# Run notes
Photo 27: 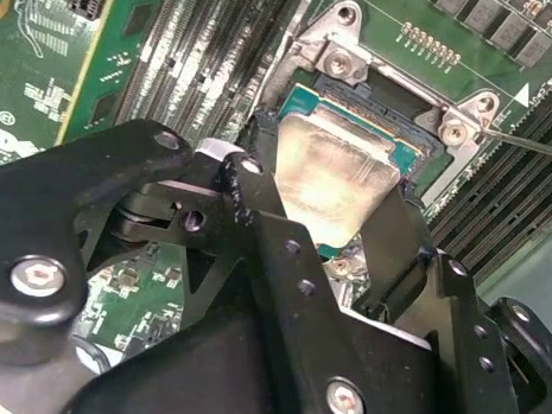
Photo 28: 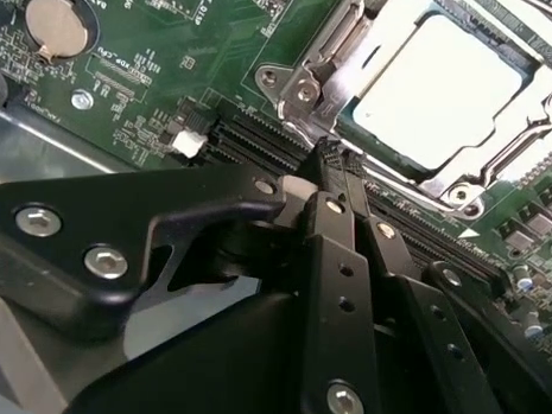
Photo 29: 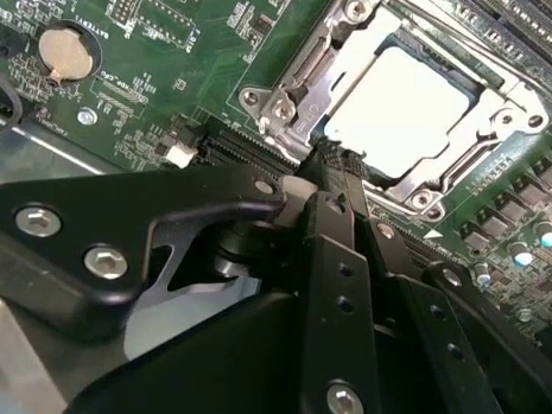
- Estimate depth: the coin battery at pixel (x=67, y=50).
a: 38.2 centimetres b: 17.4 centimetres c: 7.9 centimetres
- b
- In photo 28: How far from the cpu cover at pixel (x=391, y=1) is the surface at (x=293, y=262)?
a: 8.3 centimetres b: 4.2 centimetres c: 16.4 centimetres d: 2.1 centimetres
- a
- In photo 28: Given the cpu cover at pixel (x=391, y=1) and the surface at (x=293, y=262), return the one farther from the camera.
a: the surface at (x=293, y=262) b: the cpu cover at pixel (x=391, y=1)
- b
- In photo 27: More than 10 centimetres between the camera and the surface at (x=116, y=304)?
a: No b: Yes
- b
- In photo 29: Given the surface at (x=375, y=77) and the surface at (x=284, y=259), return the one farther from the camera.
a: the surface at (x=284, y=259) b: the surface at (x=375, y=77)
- b
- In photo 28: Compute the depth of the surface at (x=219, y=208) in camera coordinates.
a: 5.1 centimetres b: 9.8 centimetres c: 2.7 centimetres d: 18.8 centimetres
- b
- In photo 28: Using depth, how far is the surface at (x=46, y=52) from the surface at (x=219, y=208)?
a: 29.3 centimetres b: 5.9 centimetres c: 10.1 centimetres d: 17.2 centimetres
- c
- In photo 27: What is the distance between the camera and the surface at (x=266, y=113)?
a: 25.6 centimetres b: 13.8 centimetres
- b
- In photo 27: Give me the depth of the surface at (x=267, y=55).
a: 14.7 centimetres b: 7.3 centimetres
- a
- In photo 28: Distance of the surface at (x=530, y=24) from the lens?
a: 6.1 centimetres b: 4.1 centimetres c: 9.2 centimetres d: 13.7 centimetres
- d
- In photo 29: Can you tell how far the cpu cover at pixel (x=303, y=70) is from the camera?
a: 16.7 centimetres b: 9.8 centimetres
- a
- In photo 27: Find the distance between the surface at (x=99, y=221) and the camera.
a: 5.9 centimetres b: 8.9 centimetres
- b
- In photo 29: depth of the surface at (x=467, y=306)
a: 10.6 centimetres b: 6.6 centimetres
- a
